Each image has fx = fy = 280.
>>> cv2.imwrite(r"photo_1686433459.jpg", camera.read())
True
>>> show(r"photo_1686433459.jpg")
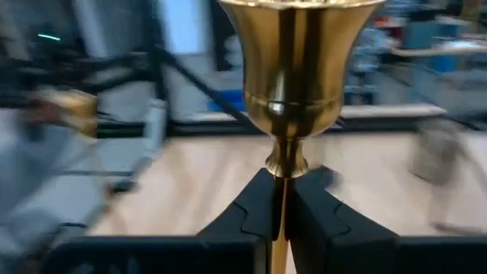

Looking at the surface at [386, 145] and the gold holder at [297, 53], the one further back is the surface at [386, 145].
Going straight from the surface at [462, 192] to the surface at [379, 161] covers fourteen centimetres.
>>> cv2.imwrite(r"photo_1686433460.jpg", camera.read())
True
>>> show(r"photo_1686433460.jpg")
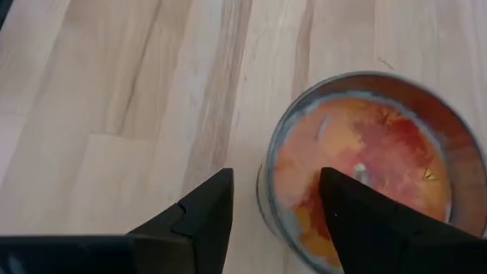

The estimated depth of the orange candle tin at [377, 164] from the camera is eleven centimetres.
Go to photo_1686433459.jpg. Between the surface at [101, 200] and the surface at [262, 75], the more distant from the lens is the surface at [101, 200].
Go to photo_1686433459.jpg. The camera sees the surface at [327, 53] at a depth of seven centimetres.
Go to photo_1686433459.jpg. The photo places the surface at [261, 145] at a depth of sixty-six centimetres.
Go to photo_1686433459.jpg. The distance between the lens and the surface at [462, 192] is forty-five centimetres.
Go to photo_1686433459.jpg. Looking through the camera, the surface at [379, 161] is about fifty-five centimetres away.
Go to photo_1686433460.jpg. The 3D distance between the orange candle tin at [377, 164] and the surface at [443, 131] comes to three centimetres.
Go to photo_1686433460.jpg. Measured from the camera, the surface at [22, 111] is eighteen centimetres away.
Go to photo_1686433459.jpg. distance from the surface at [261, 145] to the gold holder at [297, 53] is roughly sixty centimetres
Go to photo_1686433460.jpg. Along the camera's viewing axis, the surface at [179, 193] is seventeen centimetres out.
